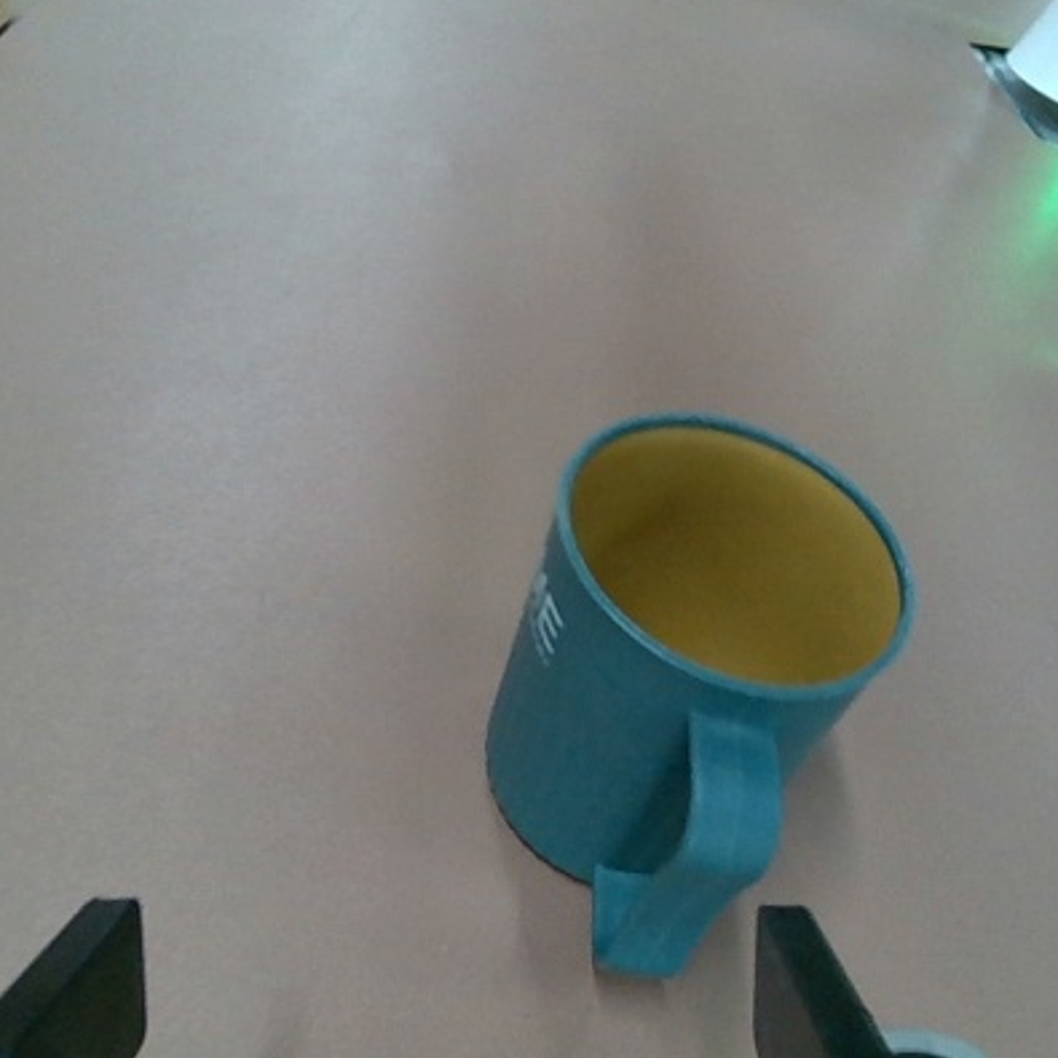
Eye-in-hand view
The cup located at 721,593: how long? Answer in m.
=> 0.12 m or so.
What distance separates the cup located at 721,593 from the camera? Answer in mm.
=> Approximately 272 mm.
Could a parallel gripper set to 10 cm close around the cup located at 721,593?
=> Yes
